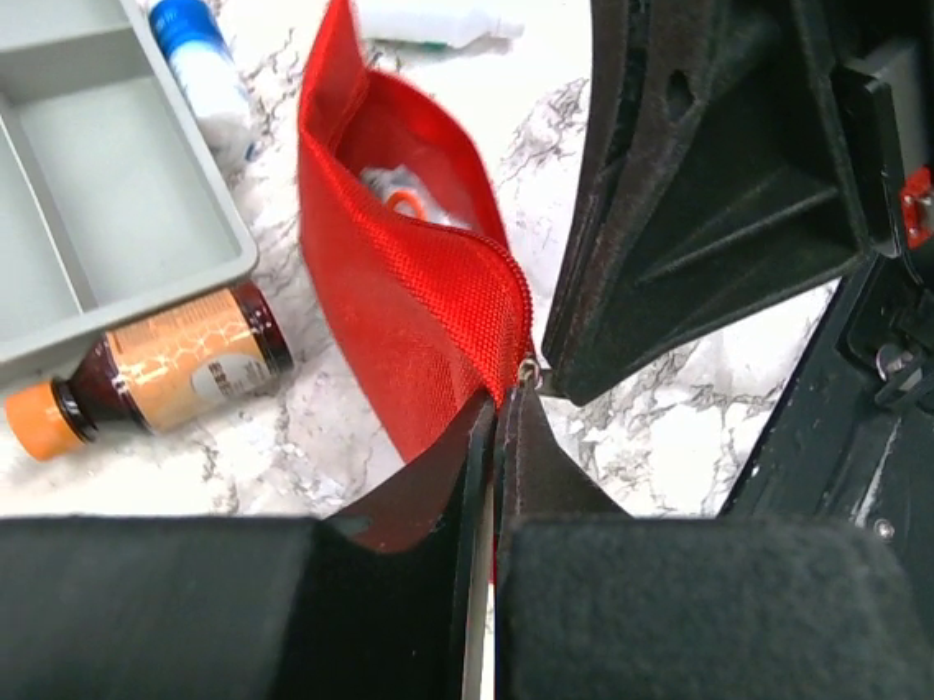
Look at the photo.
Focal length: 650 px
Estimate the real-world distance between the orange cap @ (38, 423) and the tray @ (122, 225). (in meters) 0.110m
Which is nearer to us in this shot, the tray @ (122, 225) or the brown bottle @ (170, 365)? the brown bottle
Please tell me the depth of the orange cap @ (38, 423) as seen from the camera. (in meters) 0.235m
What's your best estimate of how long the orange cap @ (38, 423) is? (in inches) 1.1in
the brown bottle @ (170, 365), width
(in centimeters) 4.3cm
